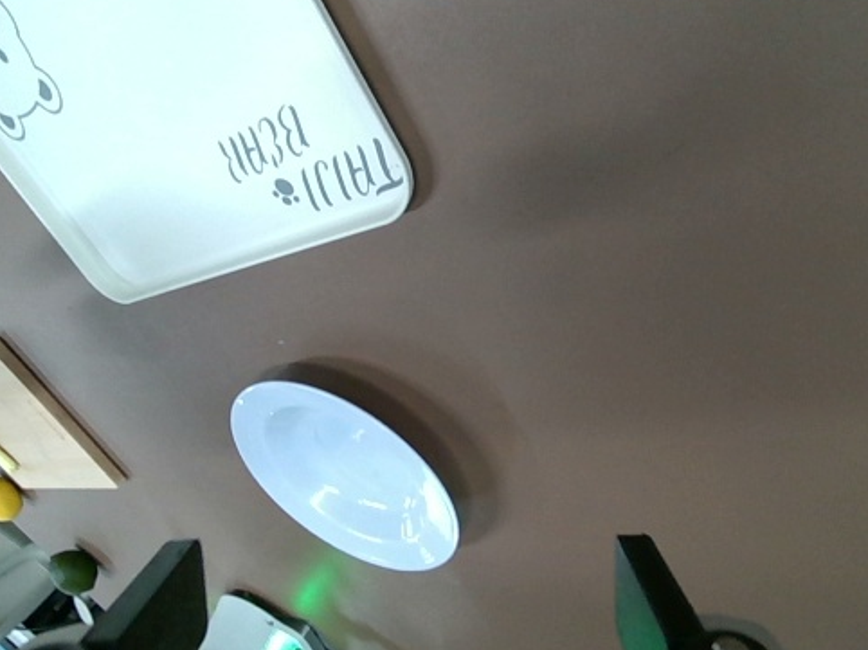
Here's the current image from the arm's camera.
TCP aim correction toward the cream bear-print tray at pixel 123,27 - Left: 19.6 centimetres / up: 19.3 centimetres
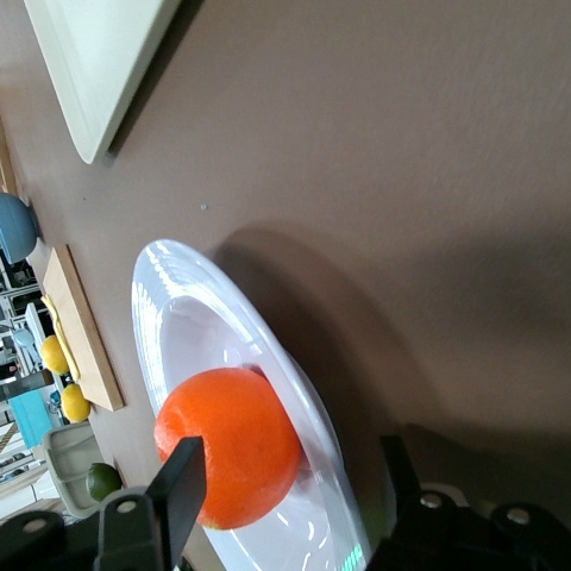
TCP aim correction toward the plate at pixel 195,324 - Left: 5.8 centimetres / up: 2.9 centimetres
